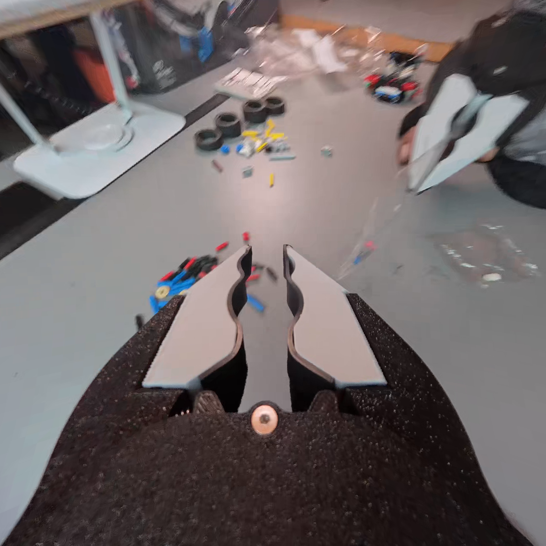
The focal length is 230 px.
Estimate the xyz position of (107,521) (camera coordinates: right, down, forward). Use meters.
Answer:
(-0.028, 0.042, 0.038)

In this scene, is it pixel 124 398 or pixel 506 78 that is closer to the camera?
pixel 124 398

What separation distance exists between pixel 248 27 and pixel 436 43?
1.332 ft

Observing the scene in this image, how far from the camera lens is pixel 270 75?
0.468 meters

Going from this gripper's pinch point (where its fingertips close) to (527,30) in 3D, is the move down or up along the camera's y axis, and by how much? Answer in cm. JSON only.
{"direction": "up", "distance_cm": 18.2}

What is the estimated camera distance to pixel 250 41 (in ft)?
1.740

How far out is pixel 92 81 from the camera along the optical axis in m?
1.569

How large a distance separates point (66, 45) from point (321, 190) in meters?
2.179

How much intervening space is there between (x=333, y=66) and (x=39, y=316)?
1.966ft

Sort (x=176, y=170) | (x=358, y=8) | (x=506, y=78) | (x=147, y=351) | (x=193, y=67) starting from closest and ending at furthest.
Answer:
(x=147, y=351)
(x=506, y=78)
(x=176, y=170)
(x=193, y=67)
(x=358, y=8)

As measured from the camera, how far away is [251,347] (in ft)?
0.699

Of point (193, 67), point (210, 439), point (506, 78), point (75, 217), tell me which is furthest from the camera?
point (193, 67)

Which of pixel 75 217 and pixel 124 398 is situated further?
pixel 75 217

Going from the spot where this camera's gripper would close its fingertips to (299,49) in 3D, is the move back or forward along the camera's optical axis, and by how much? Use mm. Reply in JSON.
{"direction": "forward", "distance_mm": 328}

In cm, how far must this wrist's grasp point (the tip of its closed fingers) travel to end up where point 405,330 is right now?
16.0

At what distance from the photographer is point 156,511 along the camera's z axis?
3.9 cm

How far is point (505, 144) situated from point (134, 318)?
49.9 centimetres

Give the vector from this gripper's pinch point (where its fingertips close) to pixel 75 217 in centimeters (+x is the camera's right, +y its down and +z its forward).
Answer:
(-25.2, -5.6, 13.9)

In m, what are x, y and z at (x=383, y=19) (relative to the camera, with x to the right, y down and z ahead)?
(0.267, -0.614, 0.555)

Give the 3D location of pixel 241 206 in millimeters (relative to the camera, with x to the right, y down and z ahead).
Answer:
(-41, -88, 302)

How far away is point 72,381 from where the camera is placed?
0.200m

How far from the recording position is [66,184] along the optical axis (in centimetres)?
31.7

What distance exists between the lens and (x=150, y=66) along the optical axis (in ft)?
1.344

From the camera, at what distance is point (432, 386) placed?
0.063m

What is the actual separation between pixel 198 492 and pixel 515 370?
0.922ft

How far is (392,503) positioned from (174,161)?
0.407m
